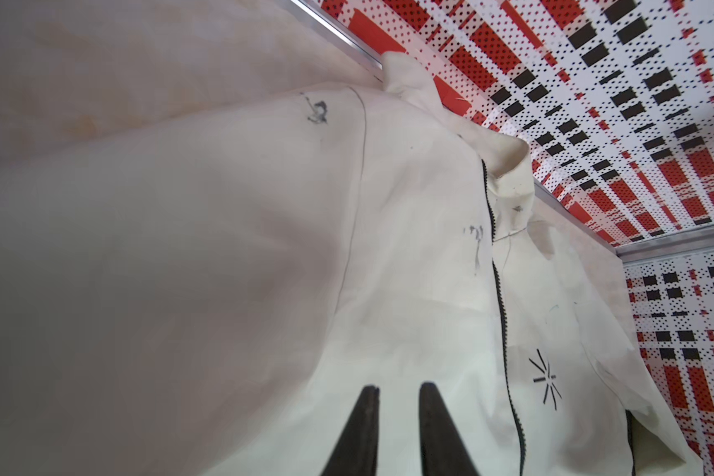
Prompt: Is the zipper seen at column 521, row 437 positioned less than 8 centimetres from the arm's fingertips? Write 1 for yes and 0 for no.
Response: 0

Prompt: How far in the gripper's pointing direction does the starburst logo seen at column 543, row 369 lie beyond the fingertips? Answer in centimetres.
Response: 13.5 centimetres

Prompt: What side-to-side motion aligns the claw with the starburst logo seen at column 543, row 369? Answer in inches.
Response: right 5.8 inches

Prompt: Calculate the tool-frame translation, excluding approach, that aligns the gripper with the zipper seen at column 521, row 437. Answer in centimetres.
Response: right 10.3 centimetres, down 15.3 centimetres

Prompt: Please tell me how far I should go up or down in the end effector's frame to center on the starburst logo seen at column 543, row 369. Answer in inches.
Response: down 5.8 inches

